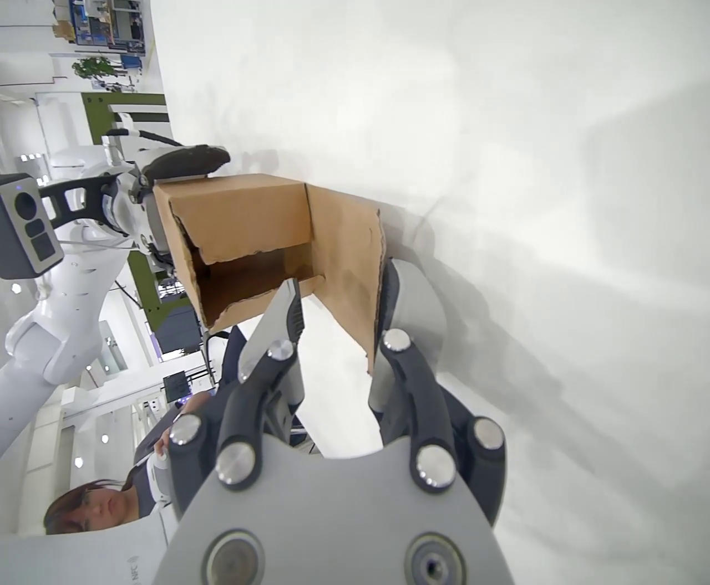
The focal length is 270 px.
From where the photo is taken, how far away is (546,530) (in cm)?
9.0

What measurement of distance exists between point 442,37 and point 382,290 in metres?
0.089

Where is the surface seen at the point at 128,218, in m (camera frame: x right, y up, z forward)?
(-0.194, 0.056, 0.228)

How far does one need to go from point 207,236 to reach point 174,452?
104mm

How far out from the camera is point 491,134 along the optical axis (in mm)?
74

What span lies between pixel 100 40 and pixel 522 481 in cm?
629.7

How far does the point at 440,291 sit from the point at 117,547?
0.510 metres

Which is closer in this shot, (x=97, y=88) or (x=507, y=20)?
(x=507, y=20)

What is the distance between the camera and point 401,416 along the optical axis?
71 millimetres

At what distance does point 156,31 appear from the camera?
425mm

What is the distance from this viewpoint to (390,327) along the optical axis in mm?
93

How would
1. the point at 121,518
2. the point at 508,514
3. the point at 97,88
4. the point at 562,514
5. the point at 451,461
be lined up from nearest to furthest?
the point at 451,461, the point at 562,514, the point at 508,514, the point at 121,518, the point at 97,88

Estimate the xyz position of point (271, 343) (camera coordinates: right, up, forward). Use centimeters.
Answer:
(-2.5, -2.1, 8.9)

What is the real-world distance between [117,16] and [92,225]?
5735mm

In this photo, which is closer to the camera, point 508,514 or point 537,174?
point 537,174

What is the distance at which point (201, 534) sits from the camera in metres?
0.045

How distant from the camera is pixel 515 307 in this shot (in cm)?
8.2

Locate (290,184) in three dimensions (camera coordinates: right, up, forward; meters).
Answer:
(-0.032, 0.057, 0.154)

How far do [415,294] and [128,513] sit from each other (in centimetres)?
116.0

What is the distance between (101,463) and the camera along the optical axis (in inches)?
156.42

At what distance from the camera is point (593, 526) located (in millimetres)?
74

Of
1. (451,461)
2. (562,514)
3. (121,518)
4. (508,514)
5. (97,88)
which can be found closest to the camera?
(451,461)
